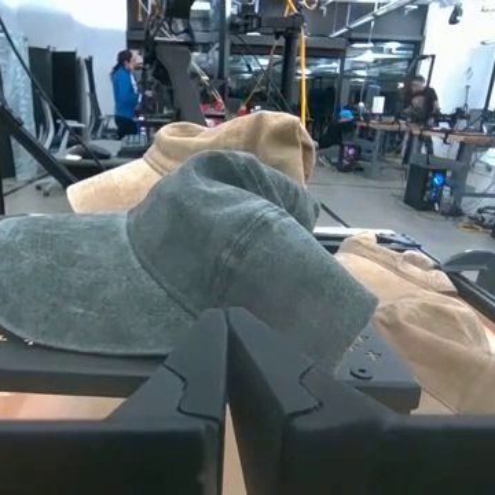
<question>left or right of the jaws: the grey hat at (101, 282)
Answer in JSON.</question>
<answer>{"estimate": "left"}</answer>
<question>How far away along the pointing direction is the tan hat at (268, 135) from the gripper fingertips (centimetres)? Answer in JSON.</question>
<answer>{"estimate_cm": 22.1}</answer>
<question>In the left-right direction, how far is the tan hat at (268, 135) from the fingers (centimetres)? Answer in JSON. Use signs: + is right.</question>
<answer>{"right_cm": 4.7}</answer>
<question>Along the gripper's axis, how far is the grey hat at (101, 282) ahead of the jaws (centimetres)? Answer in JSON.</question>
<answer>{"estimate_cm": 9.8}</answer>
